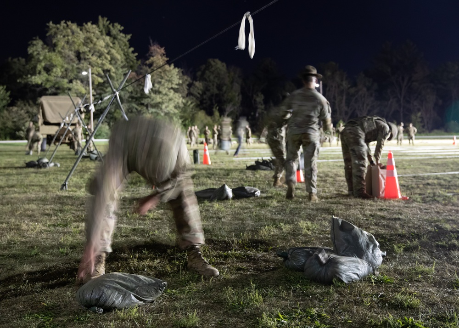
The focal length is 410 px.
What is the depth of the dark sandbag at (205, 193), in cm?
741.8
